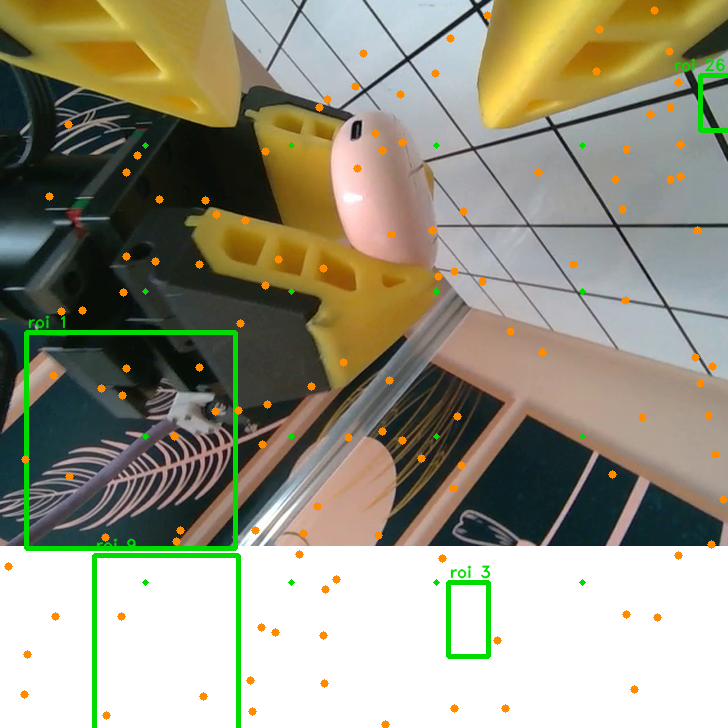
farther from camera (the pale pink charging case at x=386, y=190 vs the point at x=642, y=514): The point at x=642, y=514.
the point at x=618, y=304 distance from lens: 0.447 m.
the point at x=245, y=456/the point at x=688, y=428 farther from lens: The point at x=245, y=456.
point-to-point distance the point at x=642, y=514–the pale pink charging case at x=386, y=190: 0.466 m.
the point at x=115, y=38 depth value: 0.060 m.
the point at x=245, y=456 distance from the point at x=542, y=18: 0.796 m.
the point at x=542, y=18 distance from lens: 0.062 m.
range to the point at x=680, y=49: 0.061 m.
